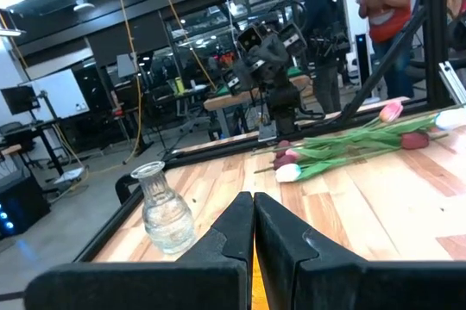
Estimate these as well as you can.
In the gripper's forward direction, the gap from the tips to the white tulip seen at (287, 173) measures 15.2 inches.
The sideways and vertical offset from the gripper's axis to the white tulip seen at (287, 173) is 4.1 inches to the right and 5.9 inches down.
